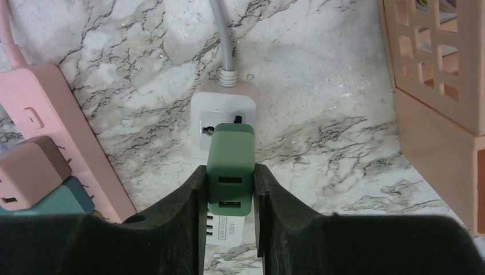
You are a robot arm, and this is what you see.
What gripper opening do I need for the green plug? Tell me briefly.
0.025 meters or so.
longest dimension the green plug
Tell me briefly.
Approximately 0.057 meters.
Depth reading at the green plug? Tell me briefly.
0.140 meters.
